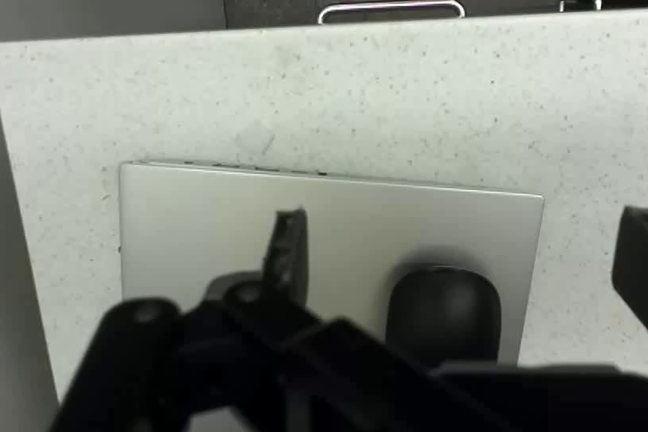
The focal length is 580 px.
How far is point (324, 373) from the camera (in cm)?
8.7
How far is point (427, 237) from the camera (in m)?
0.338
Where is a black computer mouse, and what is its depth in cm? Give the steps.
Position in the image: (445, 314)
Edge pixels: (386, 316), (500, 316)
Size in the image = 500 - 386 = 114 px
Actual size ≈ 6.2 cm
Depth = focal length * actual size / size in the image = 580 * 6.2 / 114 = 31.5 cm
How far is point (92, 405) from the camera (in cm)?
8.7
